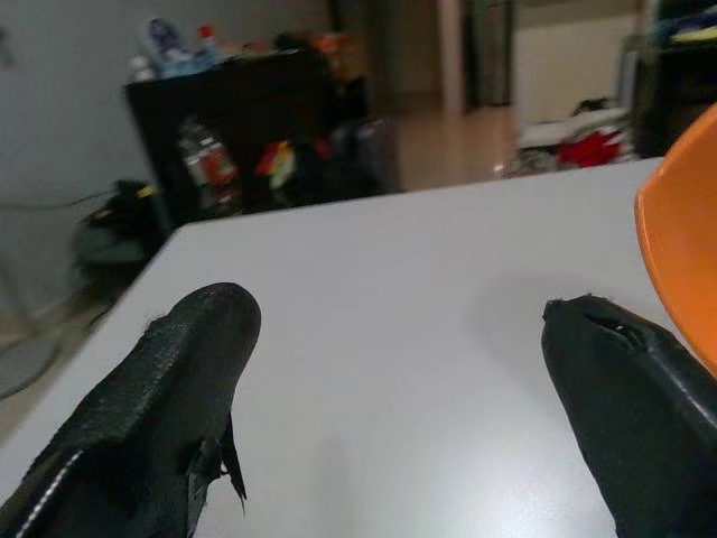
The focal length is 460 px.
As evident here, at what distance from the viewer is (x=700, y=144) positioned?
8.26 inches

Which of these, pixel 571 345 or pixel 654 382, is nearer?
pixel 654 382

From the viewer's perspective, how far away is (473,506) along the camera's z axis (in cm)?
23.4

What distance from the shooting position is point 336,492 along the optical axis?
0.25 m

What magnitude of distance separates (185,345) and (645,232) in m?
0.21

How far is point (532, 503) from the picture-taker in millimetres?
230

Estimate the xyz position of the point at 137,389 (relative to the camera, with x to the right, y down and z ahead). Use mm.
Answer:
(-31, 17, 63)

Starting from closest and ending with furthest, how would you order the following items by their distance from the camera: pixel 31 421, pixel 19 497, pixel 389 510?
pixel 19 497 < pixel 389 510 < pixel 31 421

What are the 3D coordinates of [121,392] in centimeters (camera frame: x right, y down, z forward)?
(-3.3, 1.7, 6.3)

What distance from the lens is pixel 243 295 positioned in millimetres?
96

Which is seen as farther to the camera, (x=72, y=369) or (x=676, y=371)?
(x=72, y=369)

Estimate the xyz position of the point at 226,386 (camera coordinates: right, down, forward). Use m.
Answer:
(-0.025, 0.021, 0.084)

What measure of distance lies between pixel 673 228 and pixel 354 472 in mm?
207

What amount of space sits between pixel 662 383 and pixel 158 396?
0.07 meters

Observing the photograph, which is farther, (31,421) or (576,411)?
(31,421)

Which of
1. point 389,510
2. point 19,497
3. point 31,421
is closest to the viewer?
point 19,497

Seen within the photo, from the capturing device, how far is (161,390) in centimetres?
6.3

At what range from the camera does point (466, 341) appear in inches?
13.50

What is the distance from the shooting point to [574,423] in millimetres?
91

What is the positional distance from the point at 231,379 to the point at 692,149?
0.752ft

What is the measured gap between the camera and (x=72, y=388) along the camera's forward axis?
0.37m

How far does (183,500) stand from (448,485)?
0.684 feet

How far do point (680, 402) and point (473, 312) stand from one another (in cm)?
31.2
